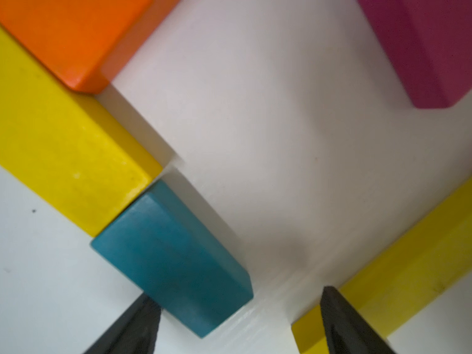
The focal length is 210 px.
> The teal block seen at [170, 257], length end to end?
Around 6.0 centimetres
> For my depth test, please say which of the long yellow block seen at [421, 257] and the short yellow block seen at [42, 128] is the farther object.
The long yellow block
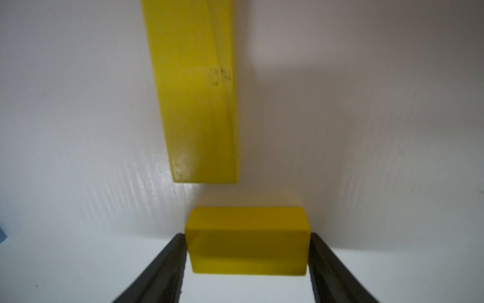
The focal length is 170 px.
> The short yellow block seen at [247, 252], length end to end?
Around 6.0 centimetres
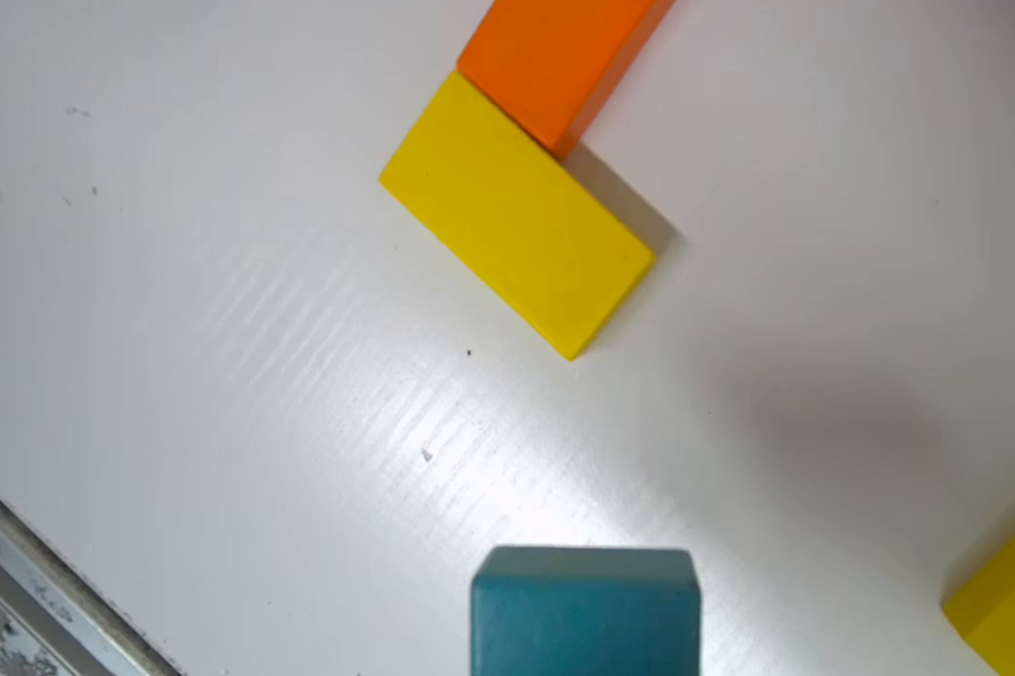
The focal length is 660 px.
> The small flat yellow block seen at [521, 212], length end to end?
Around 6.1 centimetres
